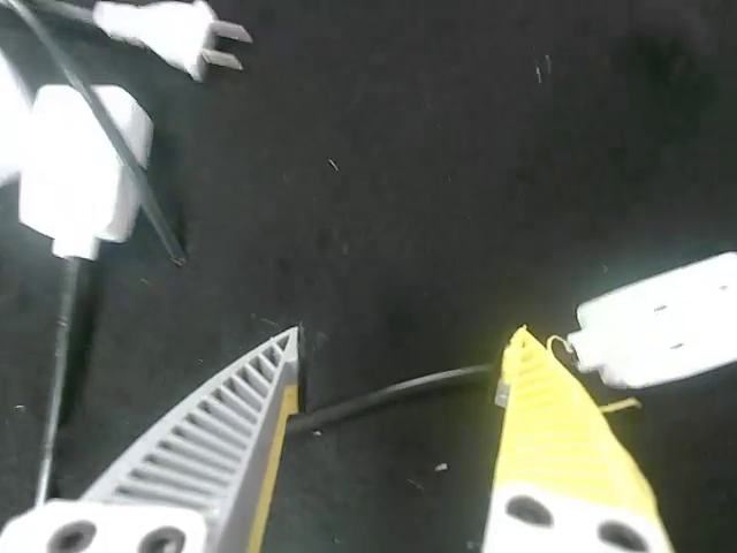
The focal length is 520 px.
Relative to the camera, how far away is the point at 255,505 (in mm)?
87

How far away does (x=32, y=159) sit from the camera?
162 mm

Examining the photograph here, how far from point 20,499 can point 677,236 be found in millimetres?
227

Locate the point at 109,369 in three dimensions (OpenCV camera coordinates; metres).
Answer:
(-0.078, 0.032, 0.168)

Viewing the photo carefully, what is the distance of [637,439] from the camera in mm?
162

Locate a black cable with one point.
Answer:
(380,398)

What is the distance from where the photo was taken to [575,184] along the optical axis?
7.25 inches

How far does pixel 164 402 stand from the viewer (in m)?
0.166

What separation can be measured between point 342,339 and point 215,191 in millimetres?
68

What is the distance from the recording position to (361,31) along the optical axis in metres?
0.202

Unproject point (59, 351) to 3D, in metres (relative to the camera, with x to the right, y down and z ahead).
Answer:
(-0.093, 0.026, 0.165)

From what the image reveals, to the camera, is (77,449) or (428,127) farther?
(428,127)

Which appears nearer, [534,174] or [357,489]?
[357,489]

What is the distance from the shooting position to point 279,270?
0.577 feet

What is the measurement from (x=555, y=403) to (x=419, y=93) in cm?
13.3

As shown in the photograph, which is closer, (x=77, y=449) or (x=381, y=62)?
(x=77, y=449)

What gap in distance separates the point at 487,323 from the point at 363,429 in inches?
2.07

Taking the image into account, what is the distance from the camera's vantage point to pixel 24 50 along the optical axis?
0.648ft
